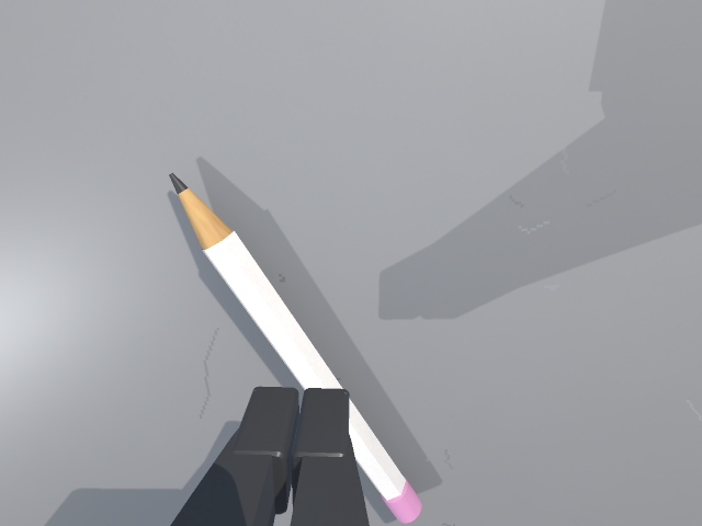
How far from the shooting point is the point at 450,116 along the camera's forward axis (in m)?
0.090

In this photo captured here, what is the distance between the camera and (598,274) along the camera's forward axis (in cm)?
10.4

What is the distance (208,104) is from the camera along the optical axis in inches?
3.44

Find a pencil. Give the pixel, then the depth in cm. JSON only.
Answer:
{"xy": [292, 344], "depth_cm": 10.0}

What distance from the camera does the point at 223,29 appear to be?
0.082 metres

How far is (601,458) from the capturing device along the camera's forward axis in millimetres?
127

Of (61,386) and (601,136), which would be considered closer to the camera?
(601,136)

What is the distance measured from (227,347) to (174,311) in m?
0.016

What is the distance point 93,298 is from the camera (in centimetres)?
10.3

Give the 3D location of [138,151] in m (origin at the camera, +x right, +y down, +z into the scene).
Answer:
(-0.046, -0.024, 0.091)

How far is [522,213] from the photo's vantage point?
0.098 meters

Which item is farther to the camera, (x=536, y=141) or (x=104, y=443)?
(x=104, y=443)

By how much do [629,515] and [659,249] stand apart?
95 millimetres

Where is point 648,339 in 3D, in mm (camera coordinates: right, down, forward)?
(80, 21, 112)

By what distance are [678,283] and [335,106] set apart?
0.097 m

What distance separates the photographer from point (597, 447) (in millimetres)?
125

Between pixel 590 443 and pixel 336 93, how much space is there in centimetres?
12.3
